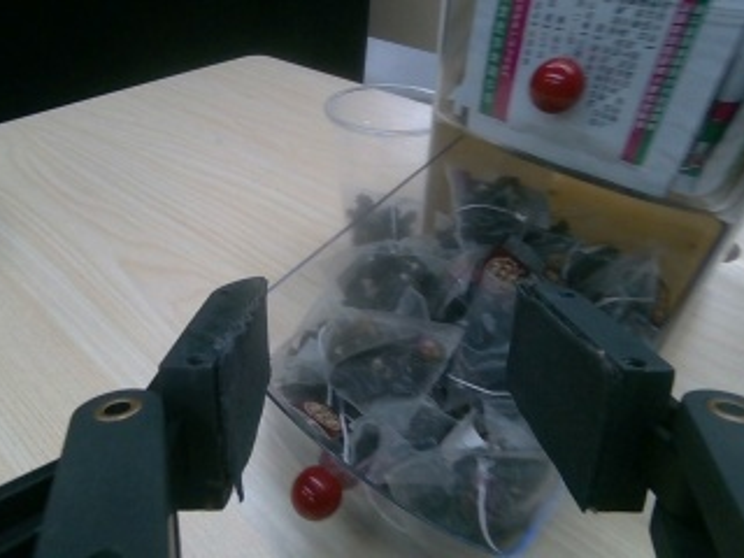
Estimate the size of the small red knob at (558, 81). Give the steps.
True span ≈ 1.7 cm
Edges: (558, 59), (558, 112)
Span in pixels = 112 - 59 = 53 px
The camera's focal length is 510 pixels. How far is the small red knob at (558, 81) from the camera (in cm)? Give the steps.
Depth = focal length · true span / span in pixels = 510 · 1.7 / 53 = 16.4 cm
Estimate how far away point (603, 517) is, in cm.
19.5
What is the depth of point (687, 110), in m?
0.154
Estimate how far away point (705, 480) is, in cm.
5.8
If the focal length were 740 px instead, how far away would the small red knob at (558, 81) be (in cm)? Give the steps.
Depth = focal length · true span / span in pixels = 740 · 1.7 / 53 = 23.7 cm
